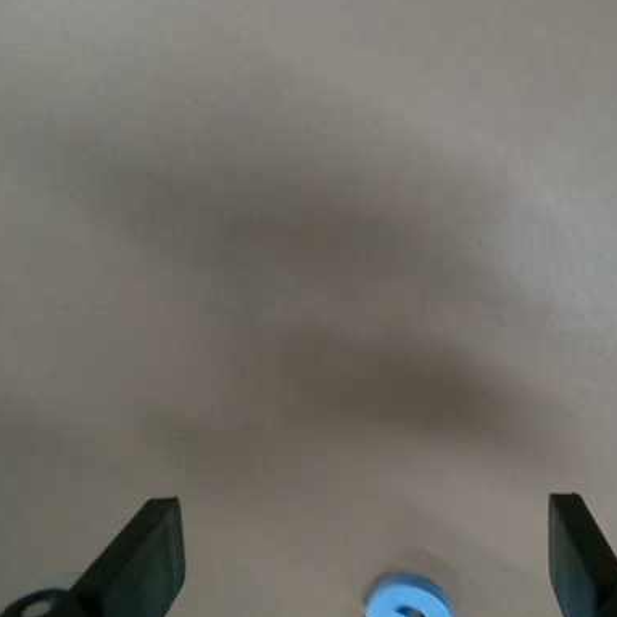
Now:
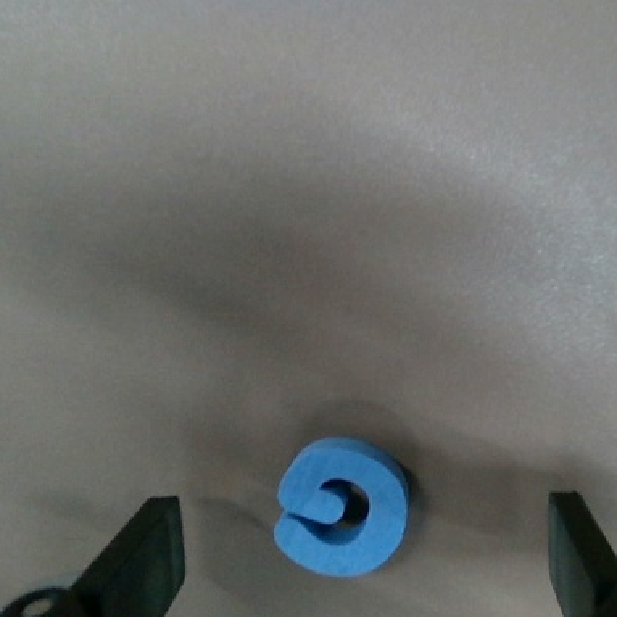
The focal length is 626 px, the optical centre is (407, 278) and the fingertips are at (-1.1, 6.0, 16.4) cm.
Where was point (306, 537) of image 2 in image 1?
out of view
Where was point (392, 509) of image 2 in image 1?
out of view
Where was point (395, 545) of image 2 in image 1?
out of view
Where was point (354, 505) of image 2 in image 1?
out of view
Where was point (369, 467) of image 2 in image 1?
[427, 599]
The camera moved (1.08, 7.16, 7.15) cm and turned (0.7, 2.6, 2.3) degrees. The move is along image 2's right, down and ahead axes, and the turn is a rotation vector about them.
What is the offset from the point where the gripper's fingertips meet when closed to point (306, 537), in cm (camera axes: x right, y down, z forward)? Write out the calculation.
Match in image 1: out of view, so can't triangulate
Depth by eye ≈ 14.6 cm
Right of the camera = (x - centre x) * depth / focal length = (306 - 407) * 14.6 / 626 = -2.4 cm
Down from the camera = (y - centre y) * depth / focal length = (537 - 278) * 14.6 / 626 = 6.0 cm
Offset = (right, down, depth) - fingertips = (-2.4, 6.0, 14.6) - (-1.1, 6.0, 16.4) = (-1.3, 0.0, -1.8) cm
Between the fingers? yes
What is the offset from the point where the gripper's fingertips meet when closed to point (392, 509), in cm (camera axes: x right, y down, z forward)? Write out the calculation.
Match in image 1: out of view, so can't triangulate
Depth by eye ≈ 14.5 cm
Right of the camera = (x - centre x) * depth / focal length = (392 - 407) * 14.5 / 626 = -0.3 cm
Down from the camera = (y - centre y) * depth / focal length = (509 - 278) * 14.5 / 626 = 5.4 cm
Offset = (right, down, depth) - fingertips = (-0.3, 5.4, 14.5) - (-1.1, 6.0, 16.4) = (0.8, -0.6, -1.9) cm
Between the fingers? yes
